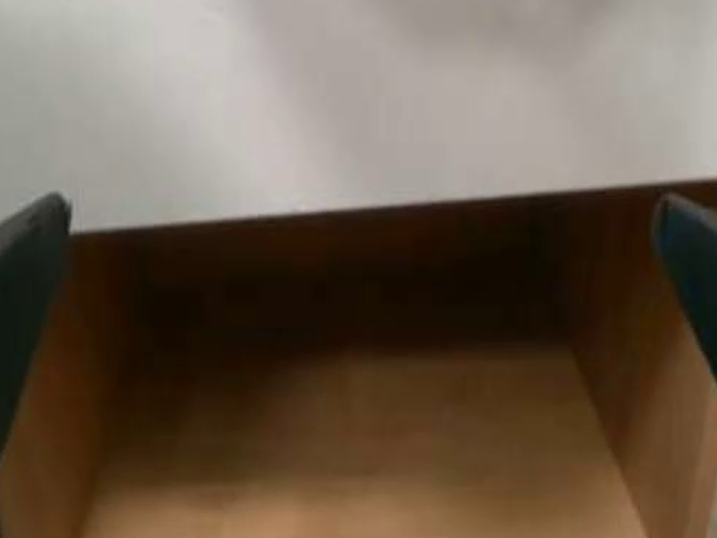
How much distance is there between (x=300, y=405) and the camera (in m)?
0.55

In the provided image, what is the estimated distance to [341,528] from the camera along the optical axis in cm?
47.5

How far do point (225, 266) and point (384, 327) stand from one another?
0.16 meters

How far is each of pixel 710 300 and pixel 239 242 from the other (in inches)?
21.89

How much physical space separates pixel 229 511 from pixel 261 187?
0.24 meters

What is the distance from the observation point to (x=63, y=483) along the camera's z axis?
45.3cm

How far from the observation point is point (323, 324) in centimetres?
61.0

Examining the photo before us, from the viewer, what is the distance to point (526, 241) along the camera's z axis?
649 mm

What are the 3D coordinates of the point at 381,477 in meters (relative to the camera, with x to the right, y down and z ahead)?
(0.015, 0.107, 0.500)

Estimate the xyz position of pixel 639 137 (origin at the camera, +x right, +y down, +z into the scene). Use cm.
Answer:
(11.6, -4.1, 30.2)

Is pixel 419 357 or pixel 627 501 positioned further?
pixel 419 357

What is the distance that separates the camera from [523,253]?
65.0 cm

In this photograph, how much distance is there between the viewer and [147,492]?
1.633ft

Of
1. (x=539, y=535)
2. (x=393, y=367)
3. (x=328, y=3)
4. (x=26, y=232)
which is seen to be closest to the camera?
(x=26, y=232)

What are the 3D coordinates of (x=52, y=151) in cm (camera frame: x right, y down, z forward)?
(-13.0, -3.7, 28.8)

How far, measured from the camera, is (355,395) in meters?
0.55

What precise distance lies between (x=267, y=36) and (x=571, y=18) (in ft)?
0.39

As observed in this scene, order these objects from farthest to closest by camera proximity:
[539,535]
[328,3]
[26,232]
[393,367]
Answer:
1. [393,367]
2. [539,535]
3. [328,3]
4. [26,232]

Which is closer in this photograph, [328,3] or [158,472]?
[328,3]

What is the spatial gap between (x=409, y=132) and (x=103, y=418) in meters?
0.34

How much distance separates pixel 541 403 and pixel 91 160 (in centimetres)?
36.3

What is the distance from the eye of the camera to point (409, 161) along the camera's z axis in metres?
0.30

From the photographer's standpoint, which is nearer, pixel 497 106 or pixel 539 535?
pixel 497 106
